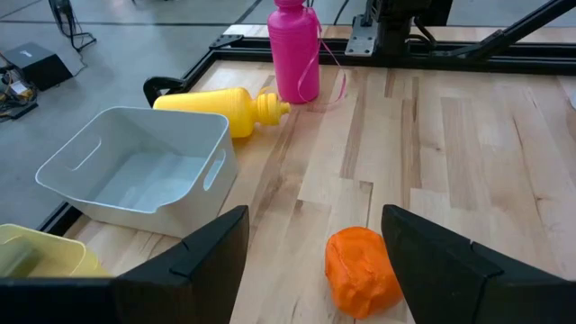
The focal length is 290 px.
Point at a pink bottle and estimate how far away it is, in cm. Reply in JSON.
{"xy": [295, 49], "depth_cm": 41.9}
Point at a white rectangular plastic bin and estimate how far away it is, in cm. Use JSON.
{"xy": [135, 171], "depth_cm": 41.5}
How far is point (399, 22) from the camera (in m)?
0.490
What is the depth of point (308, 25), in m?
0.403
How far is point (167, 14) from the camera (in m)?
3.448
